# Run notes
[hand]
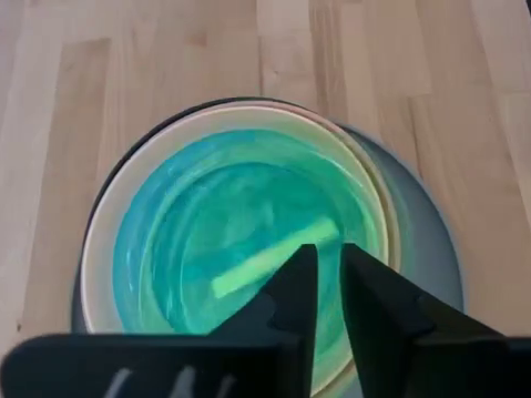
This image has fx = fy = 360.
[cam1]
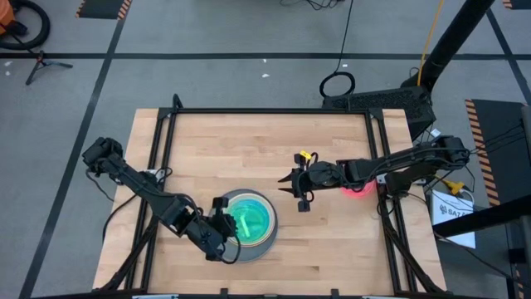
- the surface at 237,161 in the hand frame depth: 23.9 centimetres
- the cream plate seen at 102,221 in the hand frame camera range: 23.7 centimetres
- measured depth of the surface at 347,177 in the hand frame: 20.5 centimetres
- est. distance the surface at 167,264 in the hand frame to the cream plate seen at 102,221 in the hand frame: 5.0 centimetres
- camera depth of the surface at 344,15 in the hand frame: 31.3 centimetres
